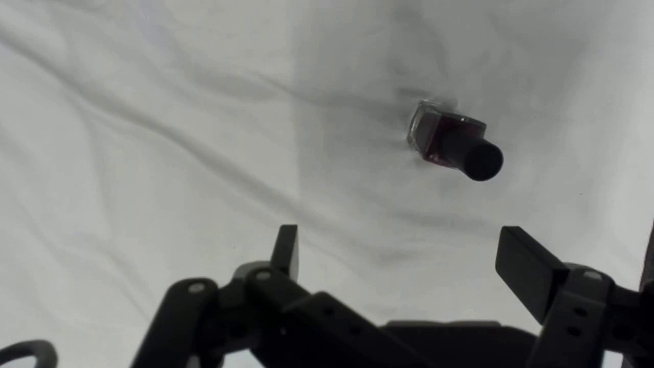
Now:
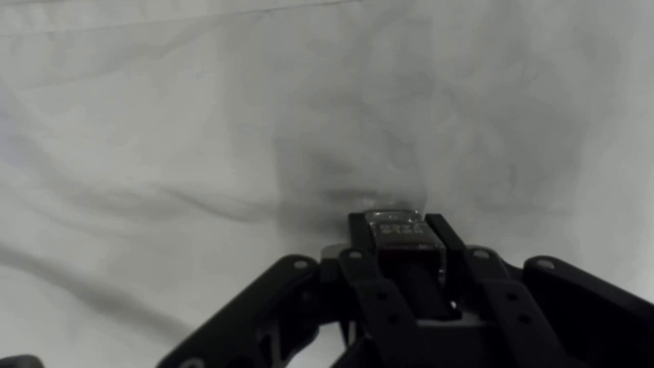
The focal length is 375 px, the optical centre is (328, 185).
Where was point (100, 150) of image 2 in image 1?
[216, 40]
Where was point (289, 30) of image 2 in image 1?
out of view
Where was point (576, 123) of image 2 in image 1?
[588, 47]
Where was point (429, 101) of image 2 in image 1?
[474, 20]
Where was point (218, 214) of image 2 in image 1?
[300, 99]
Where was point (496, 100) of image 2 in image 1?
[527, 23]
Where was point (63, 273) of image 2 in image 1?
[179, 137]
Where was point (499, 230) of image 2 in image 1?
[515, 131]
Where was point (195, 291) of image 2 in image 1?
[276, 160]
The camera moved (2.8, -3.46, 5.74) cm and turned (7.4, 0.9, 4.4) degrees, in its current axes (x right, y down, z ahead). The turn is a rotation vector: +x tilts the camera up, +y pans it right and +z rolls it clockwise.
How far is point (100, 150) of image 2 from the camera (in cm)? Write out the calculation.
In image 1: (216, 40)
Lens distortion: small
Without the rotation = (216, 40) rotated by (-7.4, -0.9, -4.4) degrees = (205, 101)
Parallax in x = 205 − 100 = 105 px
Pixels from centre = 205 − 328 = -123 px
Depth = (focal length × move right − pixels from centre × move ahead) / parallax = (375 × 2.8 − (-123) × 5.74) / 105 = (1050 − (-706.02)) / 105 = 1756.02 / 105 = 16.7 cm
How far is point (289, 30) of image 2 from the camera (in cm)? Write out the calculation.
In image 1: out of view, so can't triangulate
Depth by eye ≈ 15.9 cm
